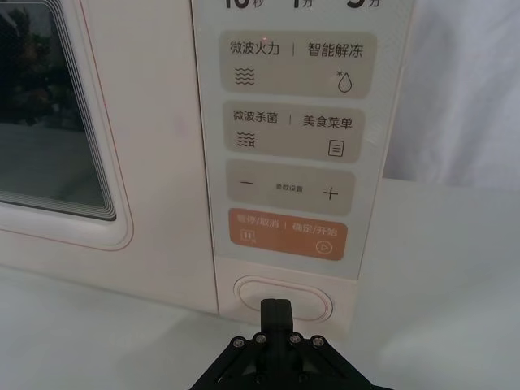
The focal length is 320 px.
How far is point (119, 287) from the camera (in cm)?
22.2
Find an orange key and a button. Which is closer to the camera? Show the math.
Orange key: at (280, 234), depth ≈ 16.0 cm
Button: at (307, 304), depth ≈ 18.0 cm
Compare the depths: 16.0 < 18.0
Answer: orange key
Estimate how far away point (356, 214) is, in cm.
14.5
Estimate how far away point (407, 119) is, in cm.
44.1
